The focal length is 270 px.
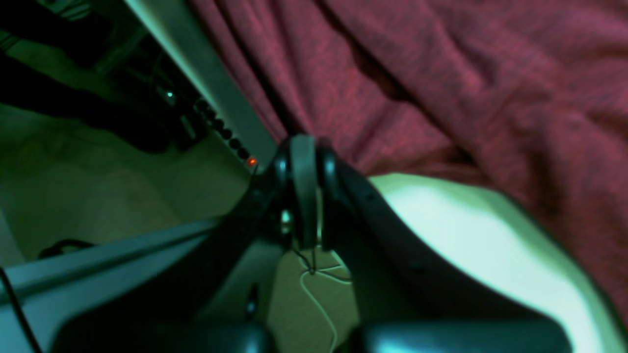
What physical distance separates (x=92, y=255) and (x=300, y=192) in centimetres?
13.5

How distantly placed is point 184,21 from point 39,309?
168 mm

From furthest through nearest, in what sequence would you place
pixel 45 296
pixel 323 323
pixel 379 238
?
1. pixel 323 323
2. pixel 45 296
3. pixel 379 238

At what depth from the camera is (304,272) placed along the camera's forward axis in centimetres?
93.8

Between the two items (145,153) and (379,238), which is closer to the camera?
(379,238)

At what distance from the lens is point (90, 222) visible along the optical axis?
1.032 meters

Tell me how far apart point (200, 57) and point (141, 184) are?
1.054 metres

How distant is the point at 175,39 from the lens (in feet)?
0.506

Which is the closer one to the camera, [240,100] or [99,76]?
[240,100]

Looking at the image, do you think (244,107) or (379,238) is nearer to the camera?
(379,238)

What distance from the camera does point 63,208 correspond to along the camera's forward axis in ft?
3.426

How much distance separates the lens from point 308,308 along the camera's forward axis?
93.6cm

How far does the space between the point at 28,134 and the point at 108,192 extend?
1.407 feet

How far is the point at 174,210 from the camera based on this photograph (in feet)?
3.283

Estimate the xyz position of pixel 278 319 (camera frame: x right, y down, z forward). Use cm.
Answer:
(-12.8, 50.2, 94.5)

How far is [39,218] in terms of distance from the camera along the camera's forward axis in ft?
3.448

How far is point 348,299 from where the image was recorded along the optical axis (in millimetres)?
923

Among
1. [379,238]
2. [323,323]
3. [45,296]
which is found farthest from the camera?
[323,323]

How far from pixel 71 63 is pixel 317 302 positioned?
4.275ft

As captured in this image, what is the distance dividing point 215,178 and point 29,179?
781 mm

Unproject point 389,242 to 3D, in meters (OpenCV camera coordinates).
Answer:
(0.018, 0.016, 0.065)

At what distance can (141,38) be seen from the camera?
99.0 centimetres

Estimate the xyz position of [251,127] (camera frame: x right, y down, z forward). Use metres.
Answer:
(-0.034, -0.027, 0.145)
